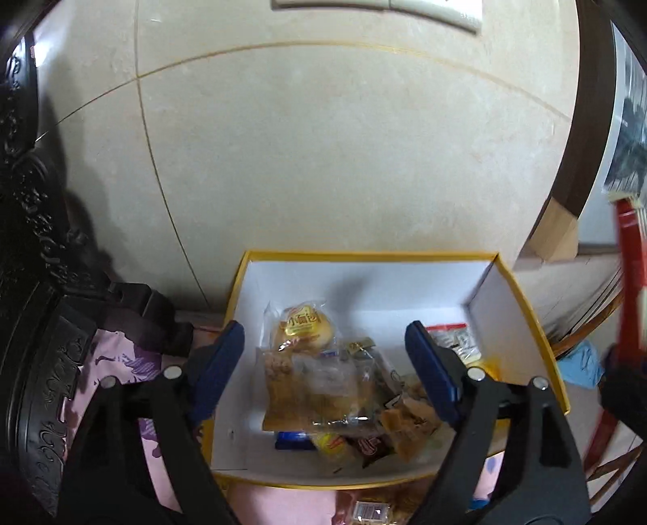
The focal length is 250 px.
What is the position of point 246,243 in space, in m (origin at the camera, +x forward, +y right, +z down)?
(0.266, -0.084, -0.015)

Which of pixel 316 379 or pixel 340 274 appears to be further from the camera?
pixel 340 274

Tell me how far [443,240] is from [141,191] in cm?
35.0

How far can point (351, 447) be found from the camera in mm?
187

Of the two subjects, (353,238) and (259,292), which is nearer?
(353,238)

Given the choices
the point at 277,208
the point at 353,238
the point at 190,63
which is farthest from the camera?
the point at 353,238

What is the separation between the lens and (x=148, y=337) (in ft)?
0.802

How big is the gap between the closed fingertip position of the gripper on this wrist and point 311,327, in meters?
0.159

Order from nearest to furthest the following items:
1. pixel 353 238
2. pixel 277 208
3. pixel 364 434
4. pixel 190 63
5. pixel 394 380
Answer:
pixel 190 63 → pixel 364 434 → pixel 394 380 → pixel 277 208 → pixel 353 238

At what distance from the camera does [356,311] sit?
0.348 metres

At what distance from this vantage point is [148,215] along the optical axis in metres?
0.231

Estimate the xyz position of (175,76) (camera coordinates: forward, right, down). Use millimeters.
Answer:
(139, -124, -151)

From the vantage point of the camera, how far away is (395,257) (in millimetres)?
275

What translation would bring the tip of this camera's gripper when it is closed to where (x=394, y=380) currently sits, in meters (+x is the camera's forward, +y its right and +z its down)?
(0.077, 0.068, 0.082)

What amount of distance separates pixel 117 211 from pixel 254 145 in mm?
197

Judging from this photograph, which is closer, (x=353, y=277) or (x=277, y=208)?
(x=277, y=208)

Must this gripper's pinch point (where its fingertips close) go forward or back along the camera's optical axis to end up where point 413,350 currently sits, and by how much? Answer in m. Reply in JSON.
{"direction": "back", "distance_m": 0.027}

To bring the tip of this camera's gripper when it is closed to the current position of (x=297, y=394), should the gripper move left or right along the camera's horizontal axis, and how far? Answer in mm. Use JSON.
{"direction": "left", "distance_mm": 23}

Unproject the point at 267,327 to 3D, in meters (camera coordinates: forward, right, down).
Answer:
(0.323, -0.076, 0.096)

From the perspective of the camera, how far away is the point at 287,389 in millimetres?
207

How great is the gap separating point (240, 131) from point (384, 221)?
0.546 feet

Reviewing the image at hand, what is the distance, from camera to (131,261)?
27.6cm

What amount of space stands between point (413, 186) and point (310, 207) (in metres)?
0.103

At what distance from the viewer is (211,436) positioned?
5.25 inches

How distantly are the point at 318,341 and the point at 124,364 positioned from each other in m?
0.293

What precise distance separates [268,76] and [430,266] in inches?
10.44

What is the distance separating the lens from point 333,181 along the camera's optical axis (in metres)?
0.221
